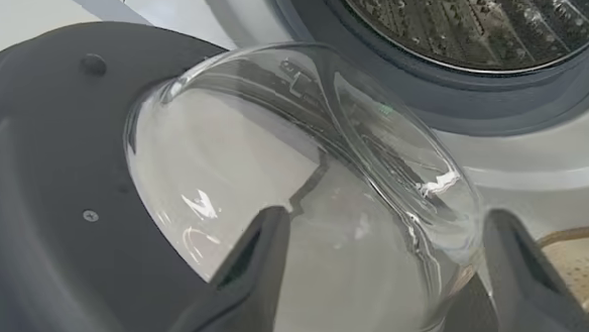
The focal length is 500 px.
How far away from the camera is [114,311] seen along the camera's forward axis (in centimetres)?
22.1

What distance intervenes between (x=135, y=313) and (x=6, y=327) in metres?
0.05

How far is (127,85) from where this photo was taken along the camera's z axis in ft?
1.05

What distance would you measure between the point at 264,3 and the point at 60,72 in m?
0.23

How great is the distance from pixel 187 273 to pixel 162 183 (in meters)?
0.06

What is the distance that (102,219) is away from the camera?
0.25 metres

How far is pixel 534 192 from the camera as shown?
1.776ft

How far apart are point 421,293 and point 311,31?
0.27 metres

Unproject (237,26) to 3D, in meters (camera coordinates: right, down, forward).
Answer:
(-0.059, -0.147, 0.535)

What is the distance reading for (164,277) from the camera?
0.788 ft

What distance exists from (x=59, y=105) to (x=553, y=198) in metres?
0.48

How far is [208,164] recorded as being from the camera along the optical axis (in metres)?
0.29

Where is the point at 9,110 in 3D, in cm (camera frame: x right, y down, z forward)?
(-14.2, -2.9, 27.3)

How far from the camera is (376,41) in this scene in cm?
51.4

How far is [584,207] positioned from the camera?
1.678 feet

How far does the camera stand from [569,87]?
0.40 metres

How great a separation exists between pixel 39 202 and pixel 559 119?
406 mm

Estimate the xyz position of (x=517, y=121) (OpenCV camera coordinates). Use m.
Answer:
(0.216, -0.043, 0.464)
